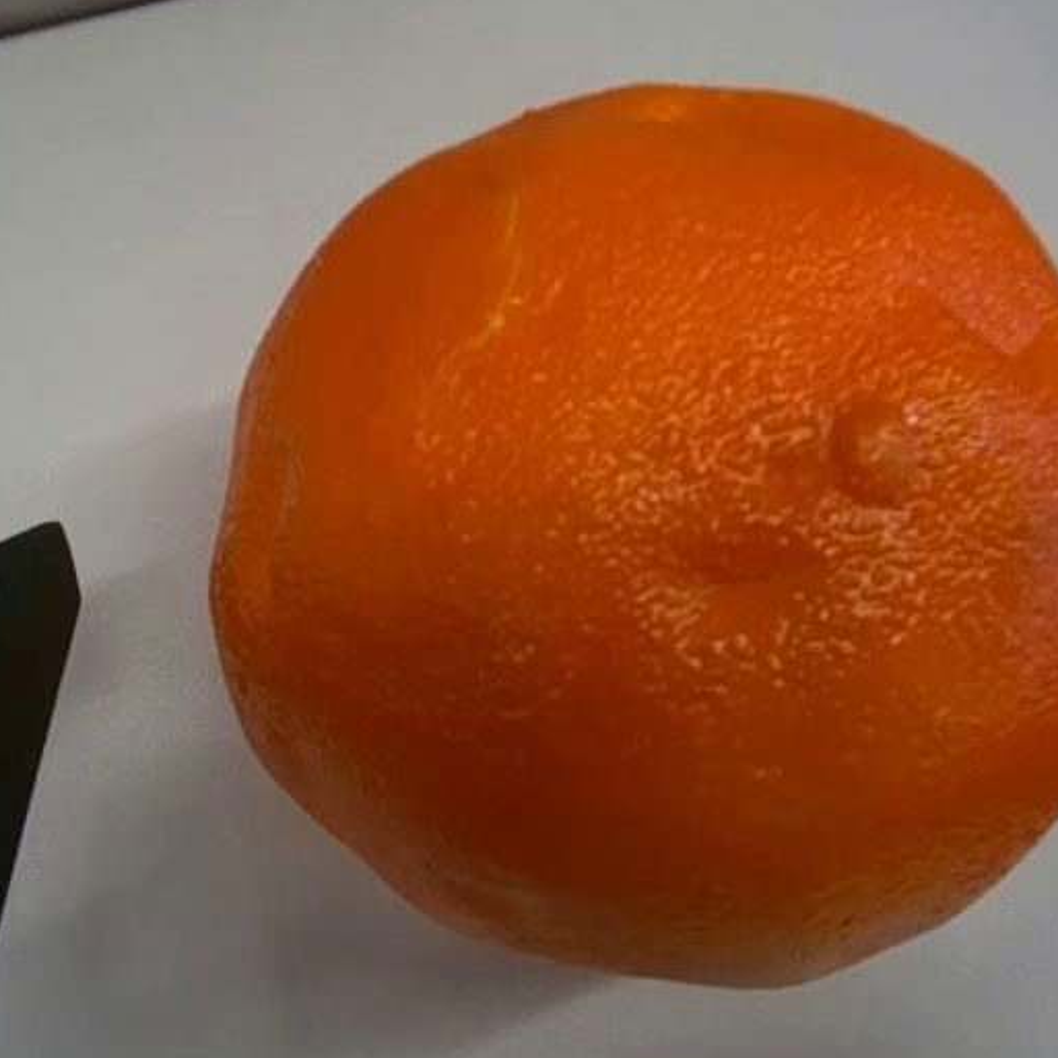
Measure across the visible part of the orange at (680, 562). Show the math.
True span: about 5.9 cm
Edge pixels: (614, 971), (758, 92)
Span in pixels = sqrt((758 - 614)^2 + (971 - 92)^2) = 891 px
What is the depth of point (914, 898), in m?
0.09
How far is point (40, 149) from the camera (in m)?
0.16
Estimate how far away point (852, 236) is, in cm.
8.5
